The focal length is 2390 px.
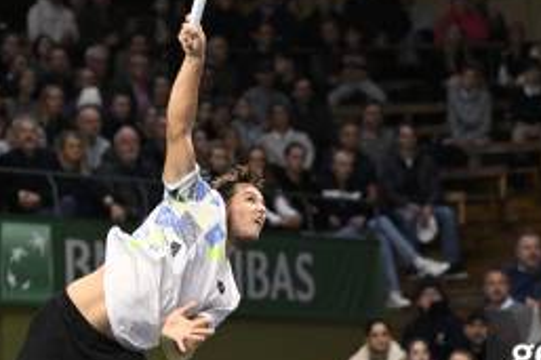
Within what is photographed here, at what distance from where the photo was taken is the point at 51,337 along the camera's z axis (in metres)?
10.6

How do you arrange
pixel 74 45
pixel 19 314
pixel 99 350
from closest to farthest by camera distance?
pixel 99 350 → pixel 19 314 → pixel 74 45

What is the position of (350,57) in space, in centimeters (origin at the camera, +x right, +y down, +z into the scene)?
(91, -140, 2730)

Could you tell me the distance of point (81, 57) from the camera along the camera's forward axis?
27338mm

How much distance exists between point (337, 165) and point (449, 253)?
1433mm

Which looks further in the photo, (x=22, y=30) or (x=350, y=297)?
(x=22, y=30)

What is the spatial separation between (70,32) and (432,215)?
18.4 ft

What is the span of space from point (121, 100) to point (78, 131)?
82cm

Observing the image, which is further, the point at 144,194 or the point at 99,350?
the point at 144,194

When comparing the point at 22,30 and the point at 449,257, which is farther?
the point at 22,30

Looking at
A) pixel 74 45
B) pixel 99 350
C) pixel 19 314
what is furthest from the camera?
pixel 74 45

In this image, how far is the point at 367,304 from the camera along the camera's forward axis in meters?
24.5

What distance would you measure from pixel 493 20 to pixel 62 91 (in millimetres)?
6238

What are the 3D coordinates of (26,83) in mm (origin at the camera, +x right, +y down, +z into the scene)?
(-2470, -979, 24323)

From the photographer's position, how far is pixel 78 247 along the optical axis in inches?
876

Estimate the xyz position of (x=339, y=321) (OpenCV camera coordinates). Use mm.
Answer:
(715, 1453, 24575)

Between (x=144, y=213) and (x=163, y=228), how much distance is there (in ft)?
41.3

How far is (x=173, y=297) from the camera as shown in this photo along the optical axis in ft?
34.3

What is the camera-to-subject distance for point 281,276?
78.3 feet

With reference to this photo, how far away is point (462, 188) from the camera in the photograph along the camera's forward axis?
85.3ft

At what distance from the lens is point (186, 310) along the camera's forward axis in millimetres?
10397

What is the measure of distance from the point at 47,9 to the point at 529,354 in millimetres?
12847

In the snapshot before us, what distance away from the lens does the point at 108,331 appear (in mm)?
10535
